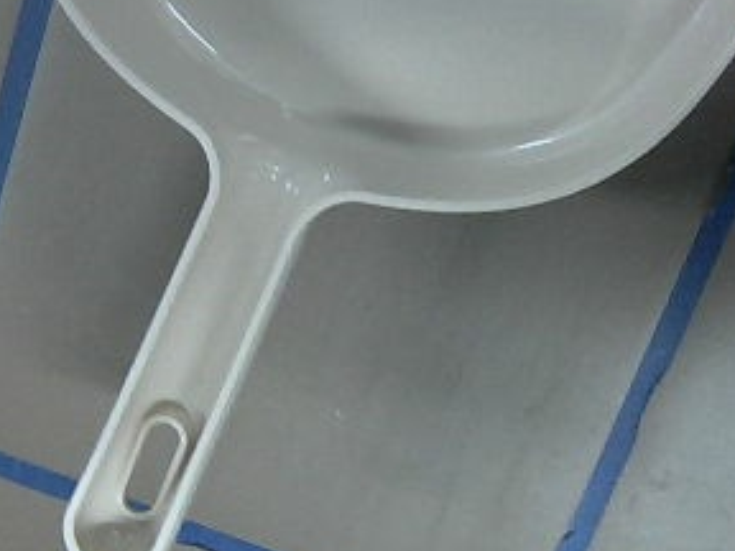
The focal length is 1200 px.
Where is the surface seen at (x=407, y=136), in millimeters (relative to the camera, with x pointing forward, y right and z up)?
(408, 14, 47)

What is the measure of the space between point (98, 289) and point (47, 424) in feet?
0.181

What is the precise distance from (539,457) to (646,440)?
0.127 feet

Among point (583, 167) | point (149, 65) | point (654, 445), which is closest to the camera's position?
point (583, 167)

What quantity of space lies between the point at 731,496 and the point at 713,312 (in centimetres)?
6.8

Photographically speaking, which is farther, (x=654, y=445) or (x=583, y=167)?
(x=654, y=445)

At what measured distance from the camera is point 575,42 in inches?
15.52

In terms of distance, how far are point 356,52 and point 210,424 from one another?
13.2 centimetres

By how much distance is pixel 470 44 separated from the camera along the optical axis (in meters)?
0.399

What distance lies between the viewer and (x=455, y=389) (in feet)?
1.382

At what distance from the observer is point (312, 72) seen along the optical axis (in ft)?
1.331

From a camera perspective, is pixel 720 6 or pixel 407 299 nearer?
pixel 720 6

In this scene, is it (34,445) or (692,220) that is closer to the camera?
(692,220)

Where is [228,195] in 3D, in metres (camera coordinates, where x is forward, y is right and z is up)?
(0.382, -0.043, 0.025)

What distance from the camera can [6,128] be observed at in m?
0.422

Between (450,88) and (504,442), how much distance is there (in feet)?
0.412

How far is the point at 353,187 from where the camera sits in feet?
1.272

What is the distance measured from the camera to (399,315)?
0.419 metres

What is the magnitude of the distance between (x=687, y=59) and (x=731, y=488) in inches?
6.13

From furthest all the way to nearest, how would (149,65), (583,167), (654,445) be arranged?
(654,445)
(149,65)
(583,167)

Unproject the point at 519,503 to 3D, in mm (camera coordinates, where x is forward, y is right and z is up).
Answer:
(427, 55, -83)

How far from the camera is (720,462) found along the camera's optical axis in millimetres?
415

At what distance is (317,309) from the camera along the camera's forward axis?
1.383ft
